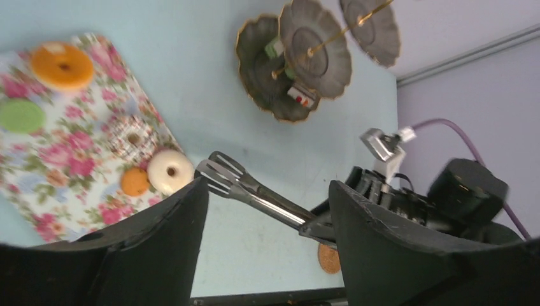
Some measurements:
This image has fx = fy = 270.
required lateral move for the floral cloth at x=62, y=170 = left
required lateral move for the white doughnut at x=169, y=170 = left
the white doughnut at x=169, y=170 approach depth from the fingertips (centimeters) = 17.7
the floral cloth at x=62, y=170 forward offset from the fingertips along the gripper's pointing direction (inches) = 5.3
